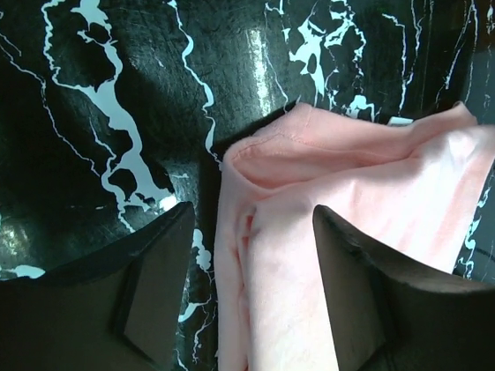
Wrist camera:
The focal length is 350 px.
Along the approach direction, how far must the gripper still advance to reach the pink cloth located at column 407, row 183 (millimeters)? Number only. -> 40
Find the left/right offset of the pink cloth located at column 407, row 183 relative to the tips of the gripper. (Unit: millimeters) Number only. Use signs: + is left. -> -87
